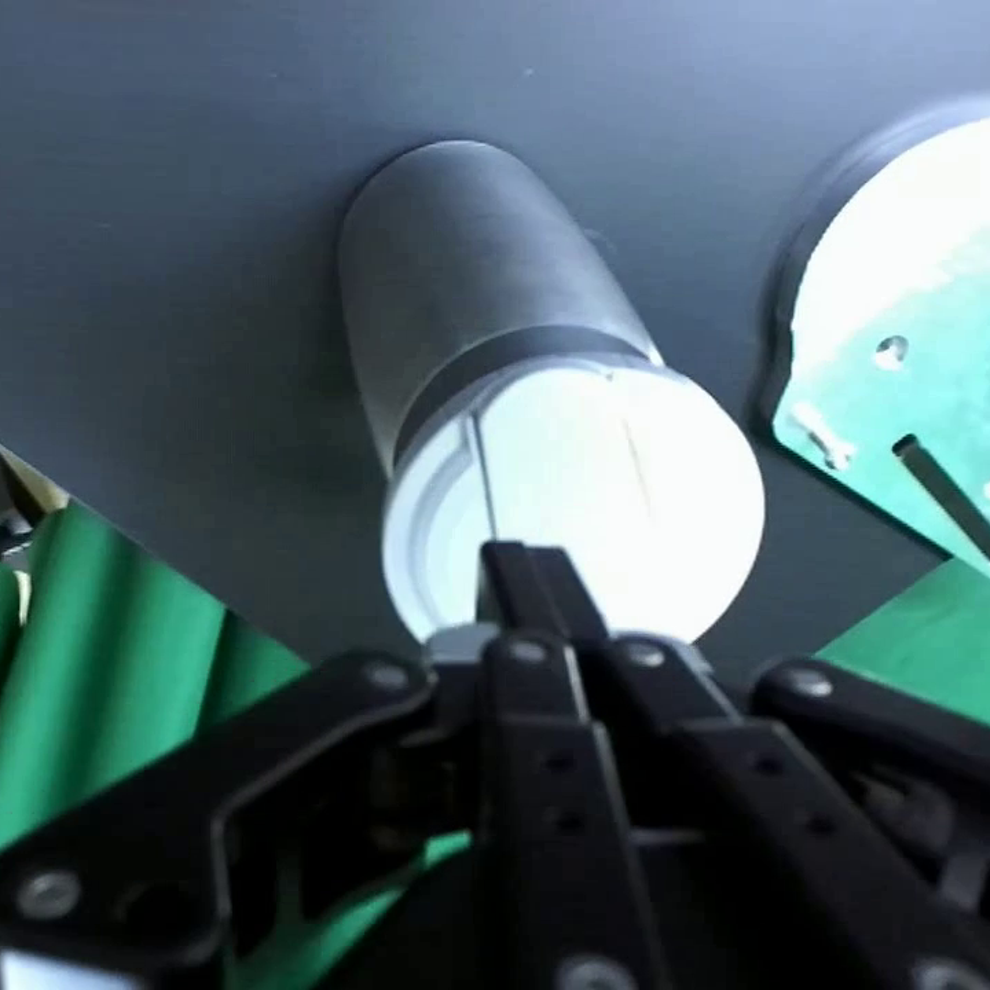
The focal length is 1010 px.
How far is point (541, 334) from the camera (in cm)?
23.4
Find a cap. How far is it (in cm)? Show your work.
Position in the image: (616, 473)
Endpoints: (389, 496), (762, 498)
Size in pixels = √((762 − 389)² + (498 − 496)²) = 373 px
Real size ≈ 8.2 cm
Depth = focal length × real size ÷ size in pixels = 1010 × 8.2 ÷ 373 = 22.2 cm
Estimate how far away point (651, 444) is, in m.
0.212
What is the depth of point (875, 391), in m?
0.458
